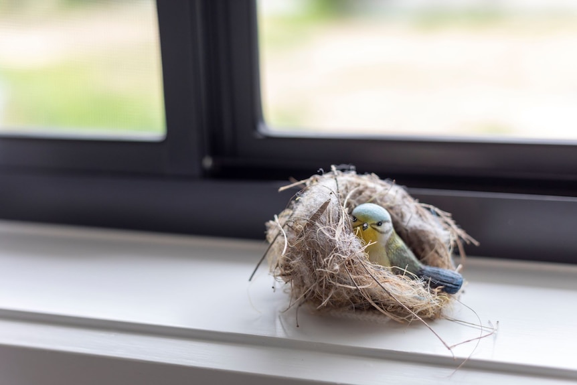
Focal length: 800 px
Not the pixel distance, the real one: how far is the bird figurine at pixel (397, 248) from the bird nest at pixel (345, 257)?
A: 2 cm
B: 3 cm
Answer: B
I'd like the distance from the camera to the bird nest at pixel (345, 257).
A: 49 cm
B: 22 cm
C: 33 cm
Answer: C
What's the z-distance of point (326, 51) from the camera?
A: 16 cm
B: 45 cm
C: 74 cm
D: 27 cm
Answer: B
Estimate how far from the lens the bird figurine at pixel (397, 248) is.
A: 52 cm
B: 36 cm
Answer: B
As seen in the photo, which lies farther from the camera: point (280, 30) or point (419, 221)?
A: point (280, 30)
B: point (419, 221)
Answer: A
Point (381, 37) — depth?
A: 21 cm
B: 44 cm
Answer: B
Determine the distance from point (419, 221) to point (381, 37).
A: 2 cm
B: 3 cm
C: 6 cm
D: 12 cm
Answer: D
